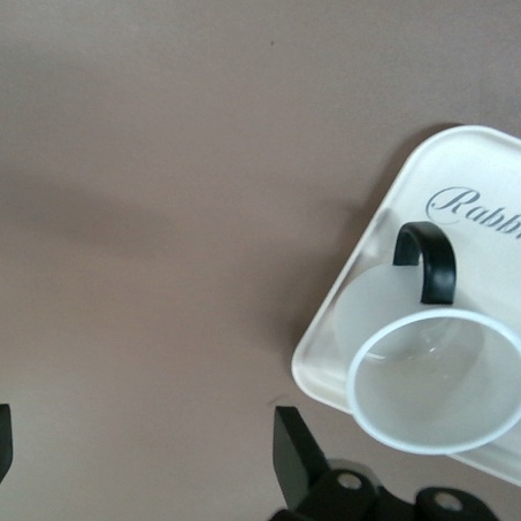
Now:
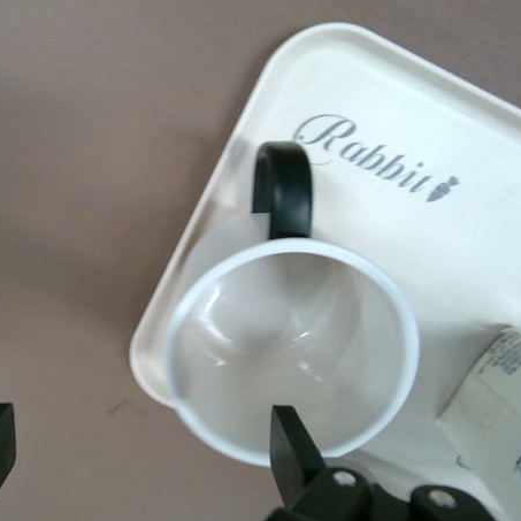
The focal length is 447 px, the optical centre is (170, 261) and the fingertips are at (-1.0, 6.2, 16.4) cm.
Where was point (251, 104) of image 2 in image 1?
[395, 185]
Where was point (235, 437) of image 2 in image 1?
[395, 433]
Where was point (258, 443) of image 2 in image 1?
[410, 436]
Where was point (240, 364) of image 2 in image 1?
[381, 373]
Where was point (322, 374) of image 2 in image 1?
[451, 385]
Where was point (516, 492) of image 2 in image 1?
out of view
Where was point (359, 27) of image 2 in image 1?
[493, 129]
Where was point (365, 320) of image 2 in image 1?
[487, 349]
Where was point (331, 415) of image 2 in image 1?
[461, 419]
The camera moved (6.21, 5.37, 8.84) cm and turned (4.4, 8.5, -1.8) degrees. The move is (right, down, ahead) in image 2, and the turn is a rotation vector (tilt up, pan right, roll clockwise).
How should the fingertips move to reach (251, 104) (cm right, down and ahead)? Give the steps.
Match in image 1: (395, 185)
Lens distortion: small
Corrected for the turn = (395, 185) rotated by (-4.4, -8.5, 1.8) degrees = (317, 229)
Shift in y = 229 - 104 = 125 px
Pixels from centre = 229 - 261 = -32 px
Depth = (focal length * move down - pixels from centre * move ahead) / shift = (447 * 5.37 - (-32) * 8.84) / 125 = (2400.39 - (-282.88)) / 125 = 2683.27 / 125 = 21.5 cm
Right of the camera = (x - centre x) * depth / focal length = (251 - 170) * 21.5 / 447 = 3.9 cm
Down from the camera = (y - centre y) * depth / focal length = (104 - 261) * 21.5 / 447 = -7.6 cm
Offset = (right, down, depth) - fingertips = (3.9, -7.6, 21.5) - (-1.0, 6.2, 16.4) = (4.9, -13.8, 5.1) cm
Between the fingers? no
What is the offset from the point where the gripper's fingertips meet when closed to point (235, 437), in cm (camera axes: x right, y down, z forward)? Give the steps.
Match in image 1: (395, 433)
Lens distortion: small
Corrected for the turn = (395, 433) rotated by (-4.4, -8.5, 1.8) degrees = (317, 468)
Shift in x = 317 - 235 = 82 px
Pixels from centre = 317 - 170 = 147 px
Depth = (focal length * move right - pixels from centre * move ahead) / shift = (447 * 6.21 - 147 * 8.84) / 82 = (2775.87 - 1299.48) / 82 = 1476.39 / 82 = 18.0 cm
Right of the camera = (x - centre x) * depth / focal length = (235 - 170) * 18.0 / 447 = 2.6 cm
Down from the camera = (y - centre y) * depth / focal length = (437 - 261) * 18.0 / 447 = 7.1 cm
Offset = (right, down, depth) - fingertips = (2.6, 7.1, 18.0) - (-1.0, 6.2, 16.4) = (3.6, 0.9, 1.6) cm
Between the fingers? maybe
